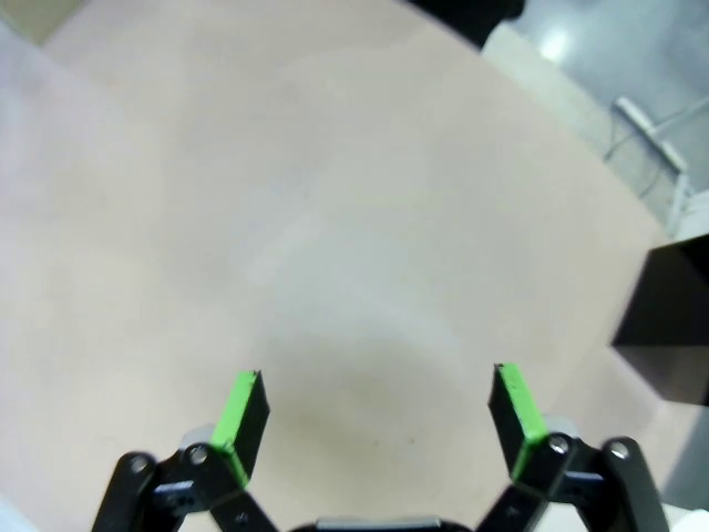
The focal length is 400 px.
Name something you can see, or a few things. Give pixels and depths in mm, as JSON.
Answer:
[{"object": "black box", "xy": [665, 327], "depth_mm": 260}]

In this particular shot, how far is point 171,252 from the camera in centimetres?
28.5

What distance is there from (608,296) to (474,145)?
188mm

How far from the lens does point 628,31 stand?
1550 millimetres

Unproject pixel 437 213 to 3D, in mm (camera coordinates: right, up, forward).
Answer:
(65, 49, 313)

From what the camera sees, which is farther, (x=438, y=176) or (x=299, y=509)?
(x=438, y=176)

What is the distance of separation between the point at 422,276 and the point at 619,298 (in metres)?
0.203

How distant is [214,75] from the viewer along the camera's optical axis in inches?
11.98

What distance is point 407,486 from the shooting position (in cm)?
28.6

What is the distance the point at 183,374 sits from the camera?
0.905 feet

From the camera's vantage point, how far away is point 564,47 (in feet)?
4.774

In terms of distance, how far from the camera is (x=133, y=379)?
0.886 ft

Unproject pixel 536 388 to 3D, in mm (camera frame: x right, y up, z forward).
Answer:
(153, -95, 307)

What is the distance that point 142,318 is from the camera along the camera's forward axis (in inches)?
10.88

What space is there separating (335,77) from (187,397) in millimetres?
284

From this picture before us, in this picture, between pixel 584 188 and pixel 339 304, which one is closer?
pixel 339 304

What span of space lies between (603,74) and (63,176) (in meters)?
2.038

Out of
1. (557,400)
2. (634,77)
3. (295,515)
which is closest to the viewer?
(295,515)
